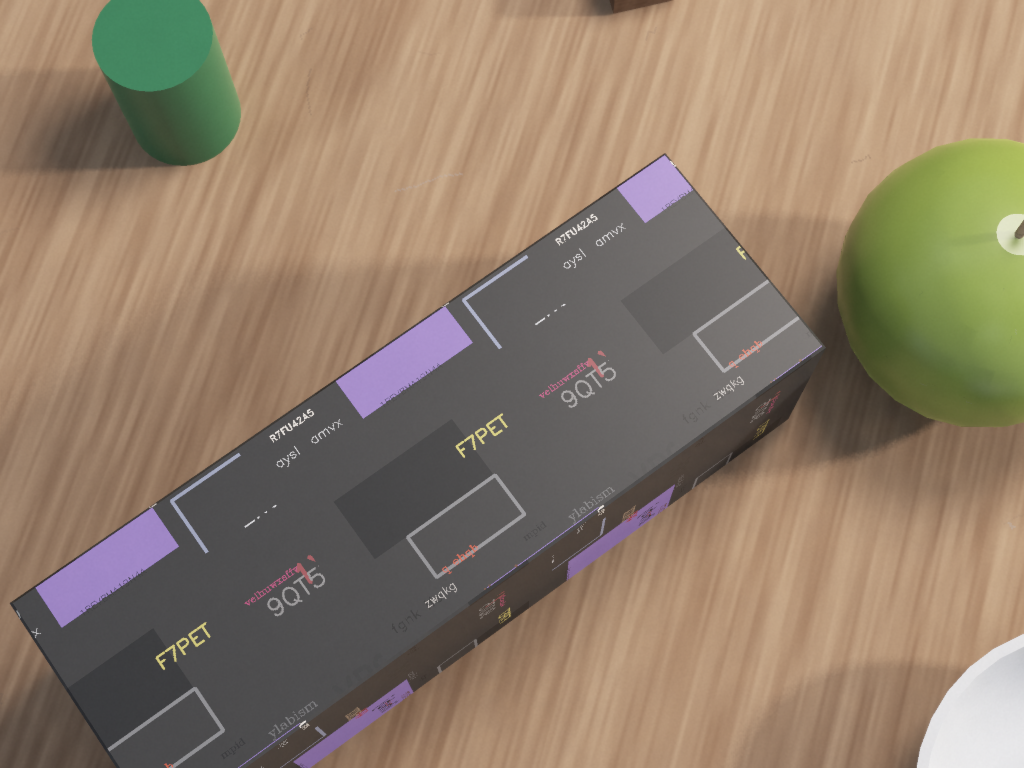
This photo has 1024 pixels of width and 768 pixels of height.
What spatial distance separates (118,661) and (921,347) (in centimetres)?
22.3

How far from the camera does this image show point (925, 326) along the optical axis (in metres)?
0.46

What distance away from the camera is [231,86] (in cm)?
53.3

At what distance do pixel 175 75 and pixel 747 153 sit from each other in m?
0.18

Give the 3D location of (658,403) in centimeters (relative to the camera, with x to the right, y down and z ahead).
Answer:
(3.8, 0.5, 44.9)

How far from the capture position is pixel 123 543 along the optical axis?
1.442 feet

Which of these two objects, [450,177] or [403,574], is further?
[450,177]

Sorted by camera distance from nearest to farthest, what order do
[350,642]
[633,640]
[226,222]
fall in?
[350,642] → [633,640] → [226,222]

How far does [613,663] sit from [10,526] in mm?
181

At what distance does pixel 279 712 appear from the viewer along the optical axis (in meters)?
0.43

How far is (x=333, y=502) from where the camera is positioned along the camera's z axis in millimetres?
442

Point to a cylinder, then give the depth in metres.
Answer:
[168, 77], 0.497 metres

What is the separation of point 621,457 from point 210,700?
119 mm

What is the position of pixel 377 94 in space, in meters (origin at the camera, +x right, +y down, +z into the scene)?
(-0.042, -0.091, 0.552)

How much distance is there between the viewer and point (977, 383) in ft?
1.53

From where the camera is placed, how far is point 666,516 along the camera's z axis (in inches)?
20.16

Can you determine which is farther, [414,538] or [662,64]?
[662,64]

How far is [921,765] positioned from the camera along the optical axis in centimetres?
46.4
